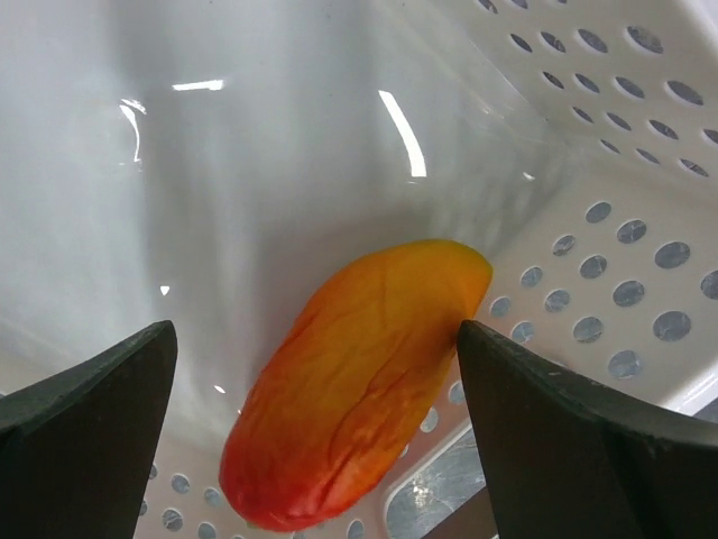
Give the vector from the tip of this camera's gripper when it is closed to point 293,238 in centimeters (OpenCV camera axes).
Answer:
(-1.0, -3.0, 2.2)

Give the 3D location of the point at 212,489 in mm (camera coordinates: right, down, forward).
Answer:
(-60, 90, 195)

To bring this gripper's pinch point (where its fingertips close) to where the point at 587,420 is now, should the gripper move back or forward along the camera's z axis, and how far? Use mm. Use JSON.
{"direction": "back", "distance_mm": 68}

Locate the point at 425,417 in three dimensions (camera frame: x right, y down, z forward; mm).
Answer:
(21, 47, 157)

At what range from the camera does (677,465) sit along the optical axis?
0.200ft

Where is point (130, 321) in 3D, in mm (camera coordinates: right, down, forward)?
(-86, 20, 176)

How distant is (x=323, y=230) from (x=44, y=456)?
11.3cm

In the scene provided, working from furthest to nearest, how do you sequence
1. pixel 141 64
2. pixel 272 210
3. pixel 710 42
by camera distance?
pixel 272 210 → pixel 141 64 → pixel 710 42

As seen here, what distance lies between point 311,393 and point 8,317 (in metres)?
0.118

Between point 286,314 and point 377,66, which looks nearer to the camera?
point 377,66

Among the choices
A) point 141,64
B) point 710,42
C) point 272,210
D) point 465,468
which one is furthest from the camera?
point 465,468

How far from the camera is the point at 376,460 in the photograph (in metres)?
0.145

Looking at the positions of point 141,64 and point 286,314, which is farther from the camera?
point 286,314

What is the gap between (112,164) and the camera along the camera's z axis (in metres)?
0.150

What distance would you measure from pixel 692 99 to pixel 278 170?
110 millimetres

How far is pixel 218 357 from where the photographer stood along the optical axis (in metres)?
0.188

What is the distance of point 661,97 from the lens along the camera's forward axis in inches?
4.16

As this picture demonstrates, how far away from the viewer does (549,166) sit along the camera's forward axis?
17.2 cm

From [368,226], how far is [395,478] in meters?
0.085

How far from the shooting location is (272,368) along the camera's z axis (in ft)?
0.509

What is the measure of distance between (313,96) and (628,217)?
0.330ft

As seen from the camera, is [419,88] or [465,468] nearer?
[419,88]

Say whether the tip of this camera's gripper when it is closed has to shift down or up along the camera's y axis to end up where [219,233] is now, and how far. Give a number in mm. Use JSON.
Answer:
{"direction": "up", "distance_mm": 32}

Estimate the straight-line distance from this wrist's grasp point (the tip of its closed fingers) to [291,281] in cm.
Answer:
3.5

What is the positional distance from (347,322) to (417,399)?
0.031m

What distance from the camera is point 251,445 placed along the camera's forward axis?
0.492 feet

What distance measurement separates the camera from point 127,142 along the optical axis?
0.148 metres
